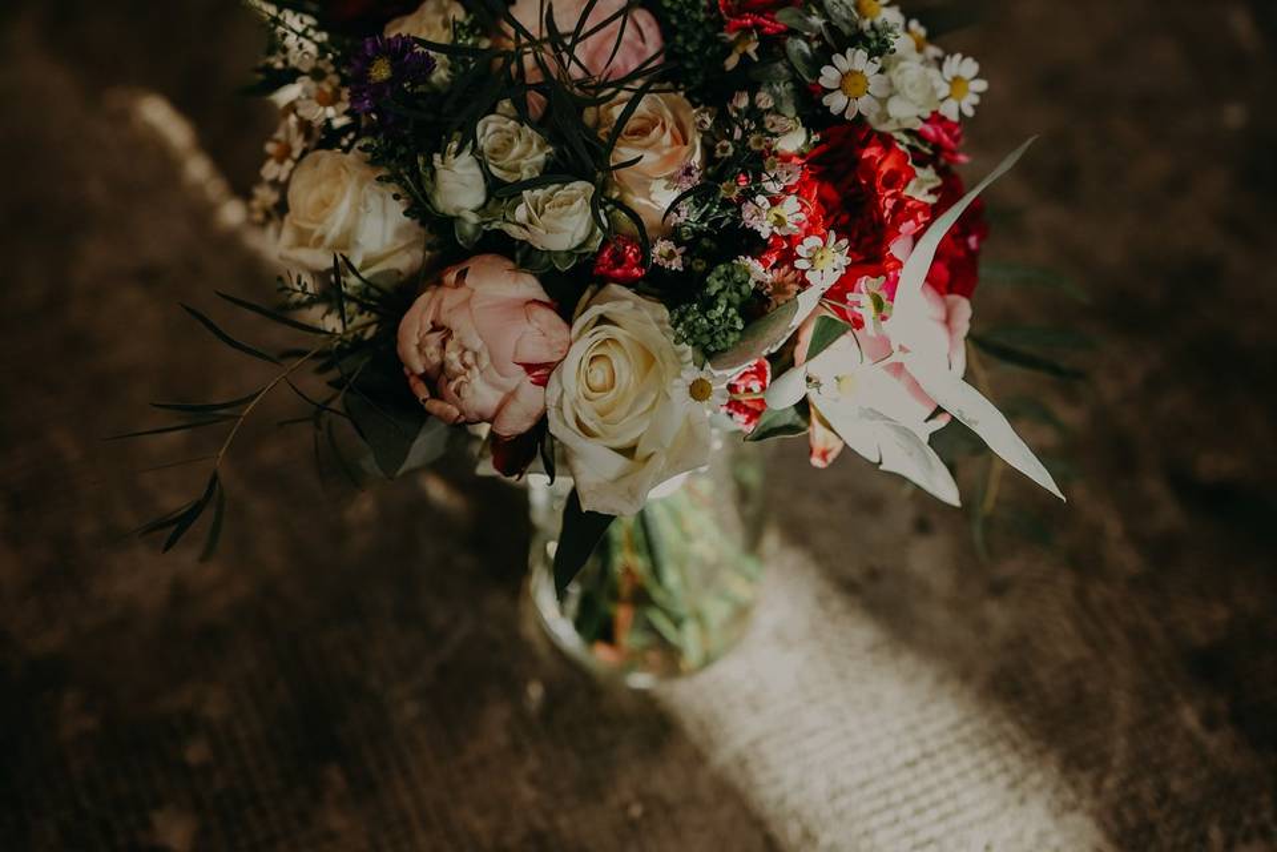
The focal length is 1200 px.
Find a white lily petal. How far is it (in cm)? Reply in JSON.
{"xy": [926, 256], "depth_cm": 38.3}
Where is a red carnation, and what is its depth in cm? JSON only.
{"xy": [866, 200], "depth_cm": 39.5}
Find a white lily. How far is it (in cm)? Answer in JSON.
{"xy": [921, 368], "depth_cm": 39.4}
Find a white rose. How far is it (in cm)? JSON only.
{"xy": [625, 404], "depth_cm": 38.6}
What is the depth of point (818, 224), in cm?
39.4
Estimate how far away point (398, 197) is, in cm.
40.8
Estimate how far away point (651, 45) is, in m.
0.412
